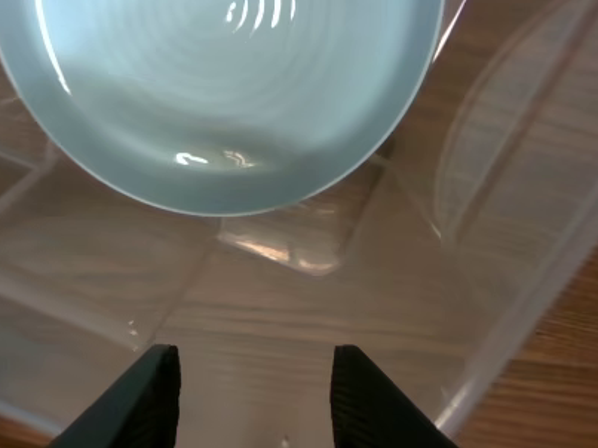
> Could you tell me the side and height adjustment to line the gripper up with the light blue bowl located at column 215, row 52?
Left: 0.016 meters and up: 0.038 meters.
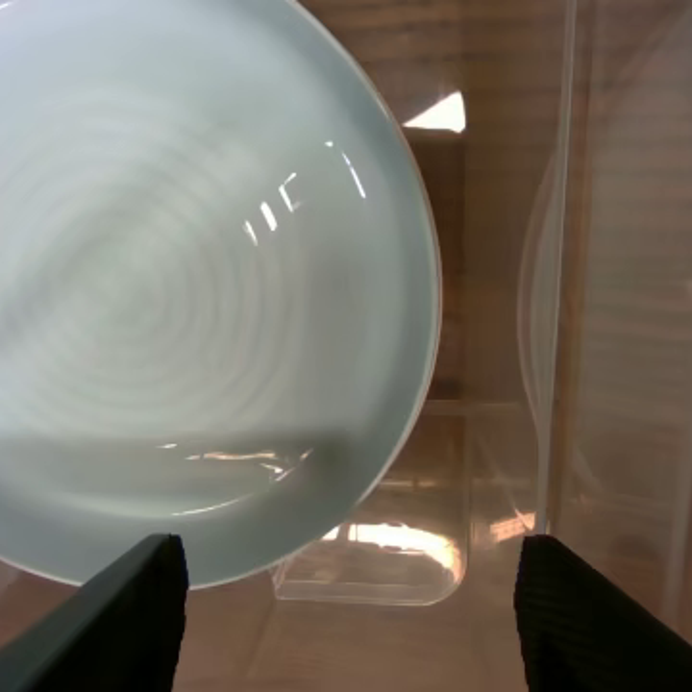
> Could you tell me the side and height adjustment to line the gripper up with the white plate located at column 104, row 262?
Left: 0.074 meters and up: 0.013 meters.
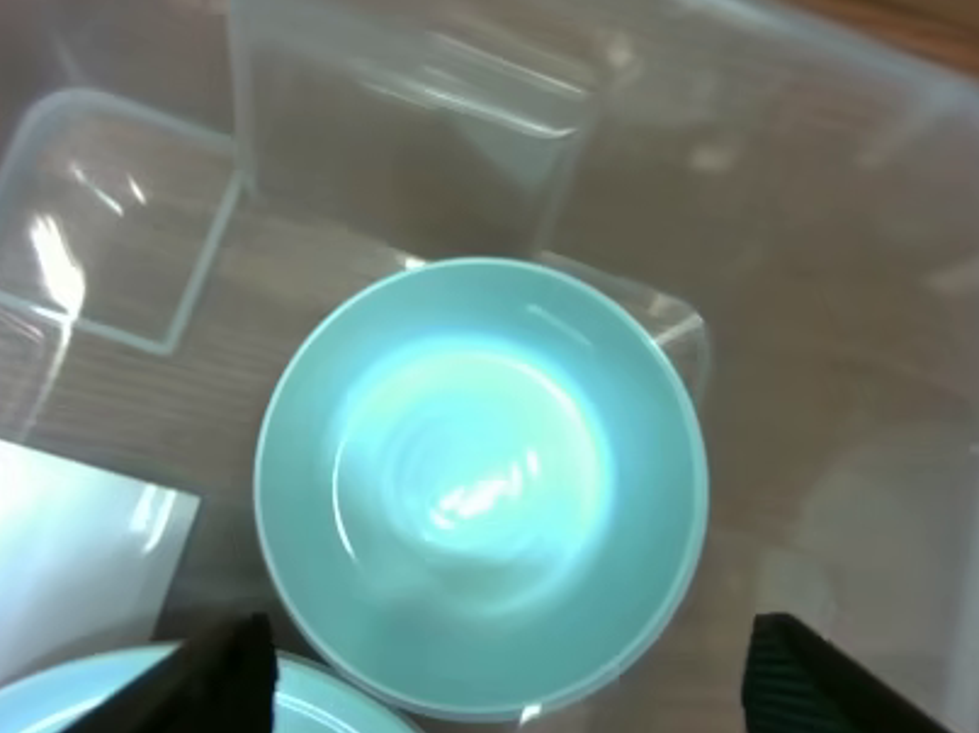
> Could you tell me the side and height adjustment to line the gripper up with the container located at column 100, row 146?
Left: 0.134 meters and up: 0.030 meters.
